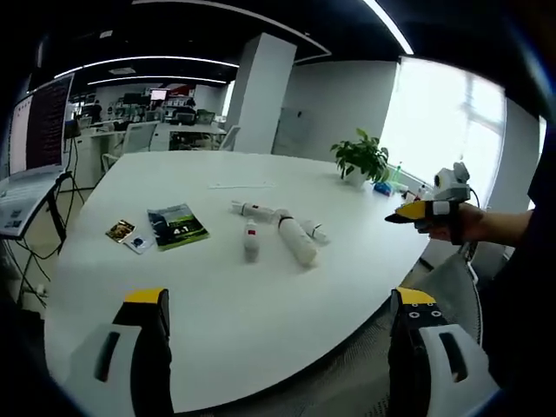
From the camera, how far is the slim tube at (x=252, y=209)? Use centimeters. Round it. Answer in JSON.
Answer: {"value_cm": 48}
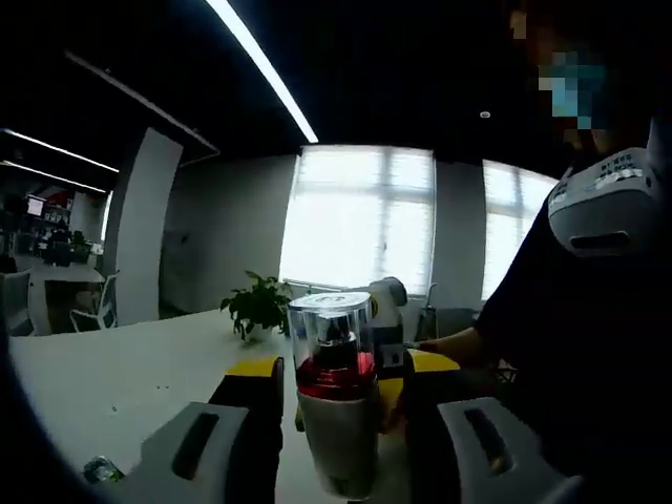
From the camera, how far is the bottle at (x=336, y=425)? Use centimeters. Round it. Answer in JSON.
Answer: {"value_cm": 9}
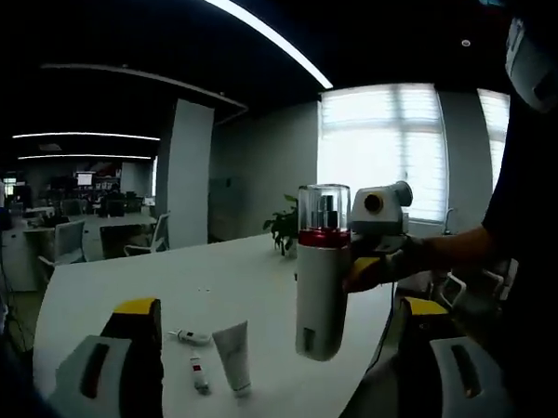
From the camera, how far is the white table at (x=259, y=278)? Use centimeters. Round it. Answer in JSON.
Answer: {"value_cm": 84}
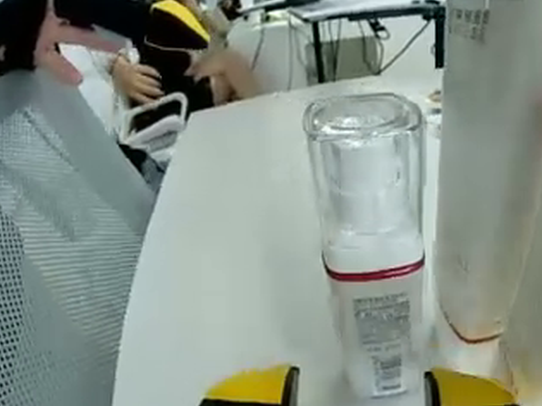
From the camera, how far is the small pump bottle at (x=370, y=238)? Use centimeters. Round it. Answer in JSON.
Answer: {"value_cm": 9}
